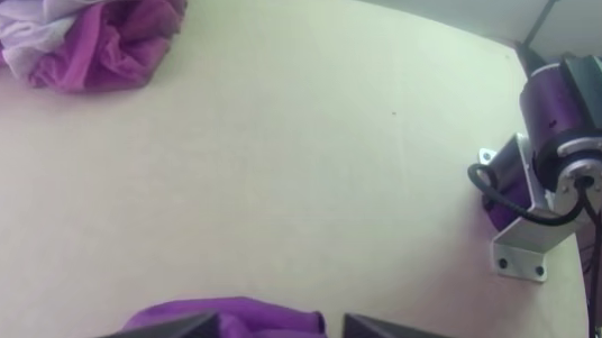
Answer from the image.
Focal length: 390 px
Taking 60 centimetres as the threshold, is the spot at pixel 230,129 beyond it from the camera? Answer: no
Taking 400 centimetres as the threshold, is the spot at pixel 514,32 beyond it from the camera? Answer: no
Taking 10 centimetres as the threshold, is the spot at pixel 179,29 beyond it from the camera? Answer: yes
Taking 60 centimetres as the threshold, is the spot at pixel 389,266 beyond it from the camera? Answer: no
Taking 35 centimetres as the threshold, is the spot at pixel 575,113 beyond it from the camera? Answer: no
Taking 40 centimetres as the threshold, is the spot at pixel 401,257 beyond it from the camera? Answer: no
